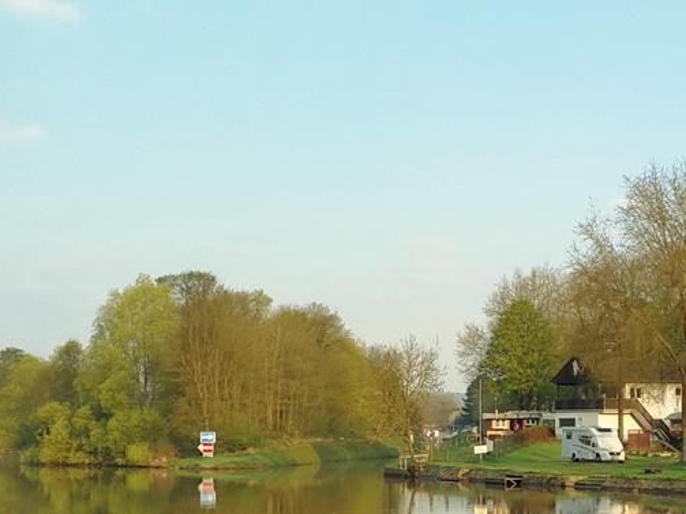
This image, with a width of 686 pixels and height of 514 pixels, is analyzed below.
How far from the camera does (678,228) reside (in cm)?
6262

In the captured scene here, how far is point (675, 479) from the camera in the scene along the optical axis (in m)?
54.8

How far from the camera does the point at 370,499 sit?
5718 centimetres

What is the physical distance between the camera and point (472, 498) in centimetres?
5793

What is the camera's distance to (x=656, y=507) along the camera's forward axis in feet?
158

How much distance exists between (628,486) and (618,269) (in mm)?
11683

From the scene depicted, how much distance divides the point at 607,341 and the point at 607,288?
8.02 feet

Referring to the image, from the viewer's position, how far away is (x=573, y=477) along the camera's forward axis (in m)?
60.5

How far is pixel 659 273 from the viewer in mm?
63341

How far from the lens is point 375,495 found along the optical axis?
60308 mm

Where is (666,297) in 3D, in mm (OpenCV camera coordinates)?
(14648, 1847, 63921)

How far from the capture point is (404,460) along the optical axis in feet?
249

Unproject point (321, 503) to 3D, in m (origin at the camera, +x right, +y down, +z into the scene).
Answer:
(-0.82, 9.46, 54.69)

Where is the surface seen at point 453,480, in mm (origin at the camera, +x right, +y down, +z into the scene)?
(5429, 10945, 69613)
